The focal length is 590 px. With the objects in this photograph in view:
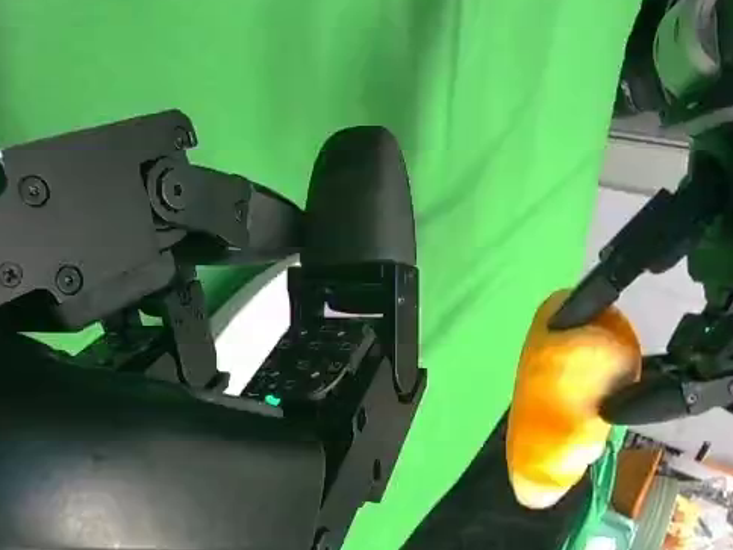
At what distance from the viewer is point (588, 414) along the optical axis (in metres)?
0.271

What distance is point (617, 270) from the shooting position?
265mm

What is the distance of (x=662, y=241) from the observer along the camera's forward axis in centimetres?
26.3

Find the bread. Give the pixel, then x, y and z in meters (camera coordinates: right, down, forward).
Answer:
(568,394), at (0.091, 0.054, 0.271)

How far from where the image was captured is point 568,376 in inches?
10.63

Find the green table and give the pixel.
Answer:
[297, 55]
